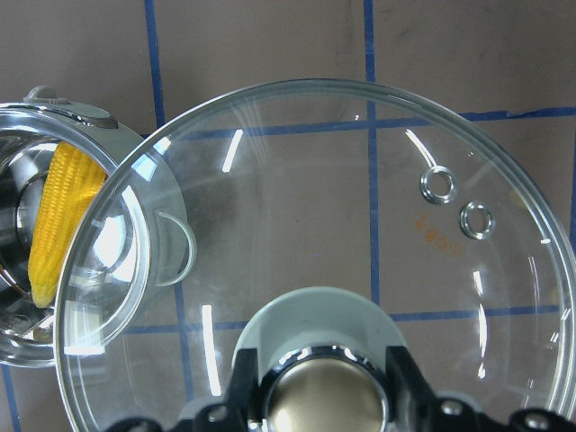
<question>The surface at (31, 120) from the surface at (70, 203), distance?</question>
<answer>Around 87 mm, point to point.</answer>
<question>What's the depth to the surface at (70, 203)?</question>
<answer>Roughly 406 mm from the viewpoint.</answer>
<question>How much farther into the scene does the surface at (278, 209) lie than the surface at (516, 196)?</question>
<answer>Around 237 mm, I think.</answer>
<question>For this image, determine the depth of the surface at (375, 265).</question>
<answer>506 mm, roughly.</answer>
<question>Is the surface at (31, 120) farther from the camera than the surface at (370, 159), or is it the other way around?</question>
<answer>My answer is the surface at (370, 159).</answer>
